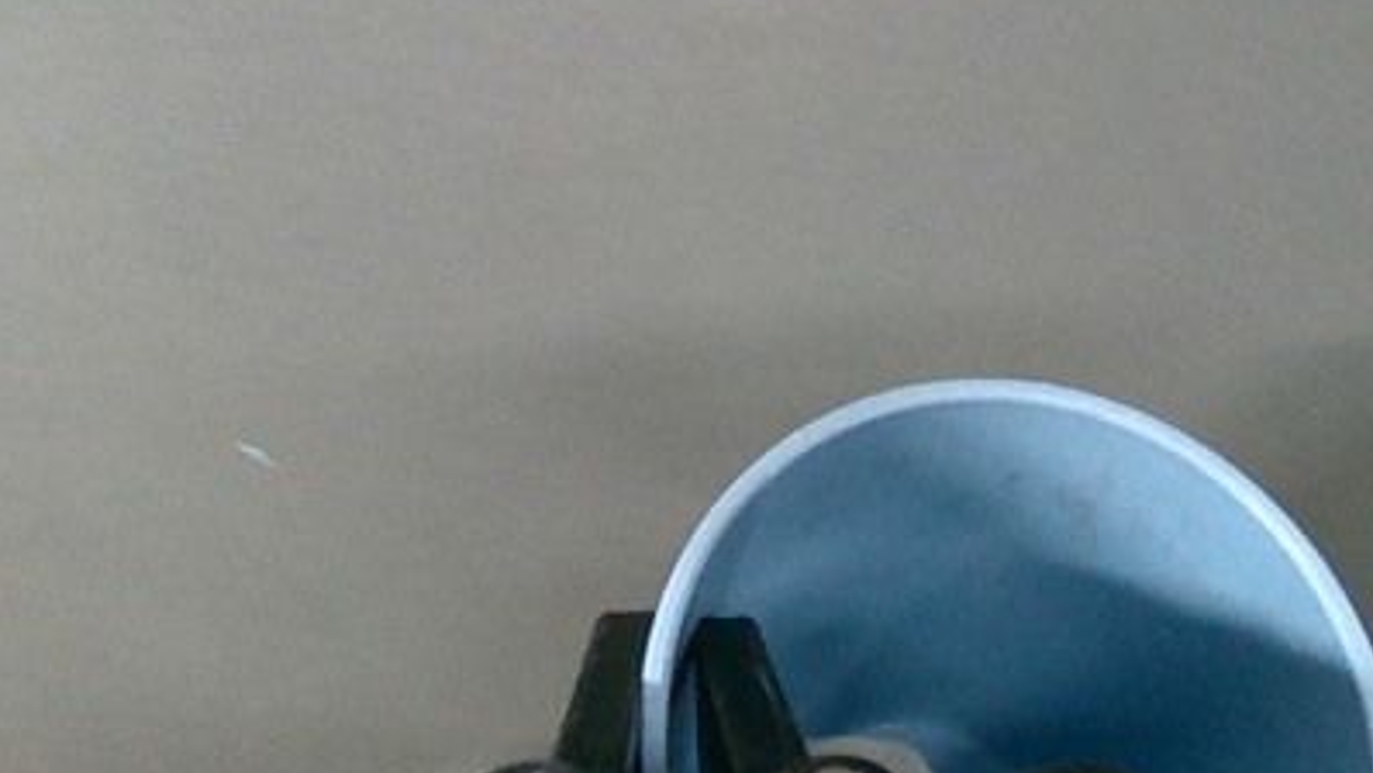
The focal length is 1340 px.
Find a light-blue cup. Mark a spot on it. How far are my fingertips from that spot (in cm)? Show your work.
Where the fingertips would meet: at (692, 751), depth ≈ 16.4 cm
Light-blue cup: at (1043, 612), depth ≈ 18.7 cm
Ahead = object depth - fingertip depth = 18.7 - 16.4 = 2.3 cm
Right of the fingertips ≈ 4.8 cm
Down from the fingertips ≈ -1.1 cm
Total distance = √(ahead² + right² + down²) = √(2.3² + 4.8² + (-1.1)²) = 5.4 cm
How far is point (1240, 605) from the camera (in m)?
0.160
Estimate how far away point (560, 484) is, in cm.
31.0
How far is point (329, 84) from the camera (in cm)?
31.7
